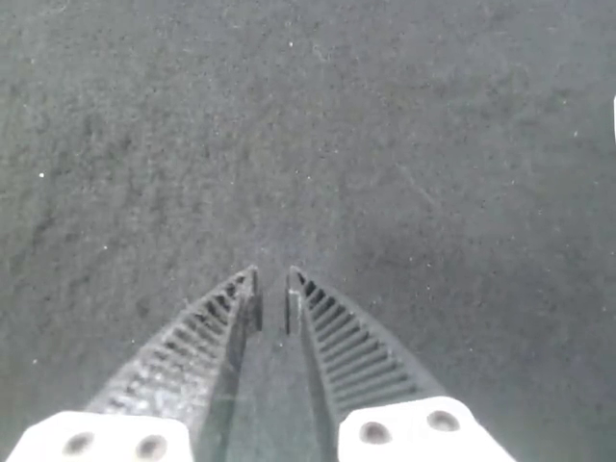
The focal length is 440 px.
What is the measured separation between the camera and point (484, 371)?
152 mm

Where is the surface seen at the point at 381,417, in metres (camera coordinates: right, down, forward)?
(0.014, 0.035, 0.080)

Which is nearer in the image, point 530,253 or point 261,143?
point 530,253

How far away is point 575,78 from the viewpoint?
0.571 feet

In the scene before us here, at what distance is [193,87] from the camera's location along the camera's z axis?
7.64 inches

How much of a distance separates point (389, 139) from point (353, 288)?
62 millimetres

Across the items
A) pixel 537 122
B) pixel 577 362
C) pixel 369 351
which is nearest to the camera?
pixel 369 351

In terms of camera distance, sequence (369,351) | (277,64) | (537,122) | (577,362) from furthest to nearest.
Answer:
(277,64), (537,122), (577,362), (369,351)

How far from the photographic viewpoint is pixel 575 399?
0.147 meters

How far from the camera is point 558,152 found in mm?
168

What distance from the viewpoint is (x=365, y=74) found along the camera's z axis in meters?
0.186

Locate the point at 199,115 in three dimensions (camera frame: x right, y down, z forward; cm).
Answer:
(-4.5, -4.7, 19.0)

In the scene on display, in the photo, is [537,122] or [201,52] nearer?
[537,122]

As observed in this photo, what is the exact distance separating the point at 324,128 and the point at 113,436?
0.459ft

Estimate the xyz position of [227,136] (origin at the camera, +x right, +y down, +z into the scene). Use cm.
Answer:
(-3.2, -3.8, 18.7)

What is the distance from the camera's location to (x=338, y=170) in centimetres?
17.7

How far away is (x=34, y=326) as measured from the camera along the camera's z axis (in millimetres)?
176

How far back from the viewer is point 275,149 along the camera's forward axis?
183 mm

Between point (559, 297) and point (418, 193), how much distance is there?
6.1 cm

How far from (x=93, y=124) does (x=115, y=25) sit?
5.1cm

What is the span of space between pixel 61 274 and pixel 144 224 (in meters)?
0.040

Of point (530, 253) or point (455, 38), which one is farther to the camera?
point (455, 38)
